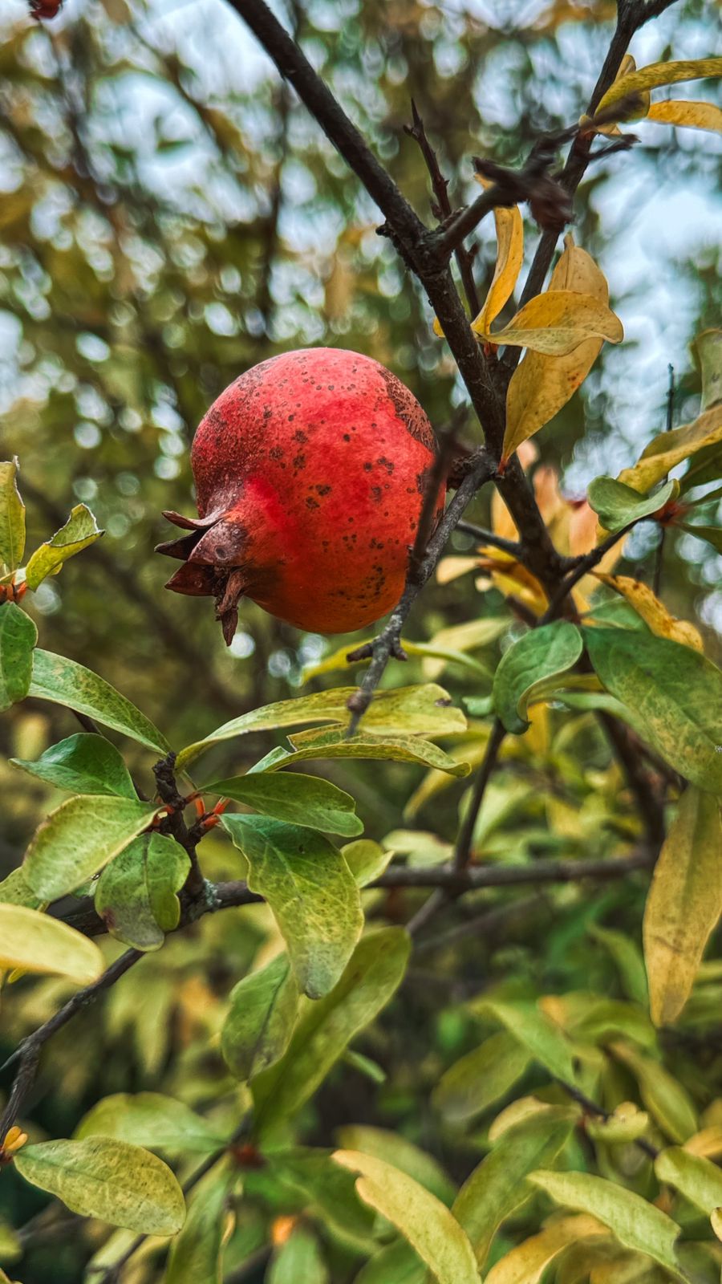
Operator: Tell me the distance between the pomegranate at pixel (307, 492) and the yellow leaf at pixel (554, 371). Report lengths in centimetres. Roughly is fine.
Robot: approximately 8 cm
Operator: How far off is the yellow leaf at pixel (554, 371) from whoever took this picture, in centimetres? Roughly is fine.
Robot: approximately 35 cm
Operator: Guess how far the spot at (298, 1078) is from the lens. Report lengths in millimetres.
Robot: approximately 430 mm
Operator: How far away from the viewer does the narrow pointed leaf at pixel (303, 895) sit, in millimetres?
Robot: approximately 305 mm
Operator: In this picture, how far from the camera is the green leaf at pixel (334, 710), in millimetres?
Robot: approximately 326 mm
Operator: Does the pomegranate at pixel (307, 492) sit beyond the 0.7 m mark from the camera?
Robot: no
